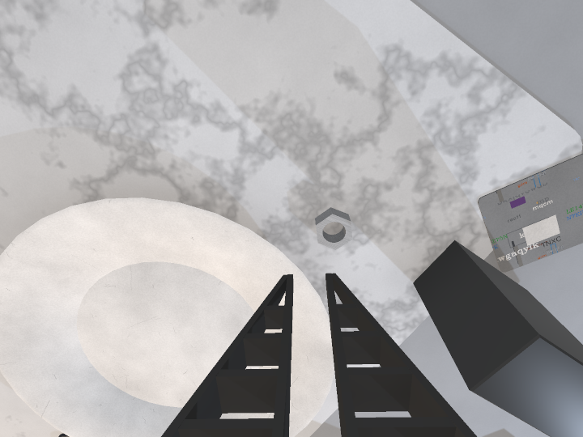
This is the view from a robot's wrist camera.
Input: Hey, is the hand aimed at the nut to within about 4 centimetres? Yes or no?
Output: yes
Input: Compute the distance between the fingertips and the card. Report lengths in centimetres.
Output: 14.4
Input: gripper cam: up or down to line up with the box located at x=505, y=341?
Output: down
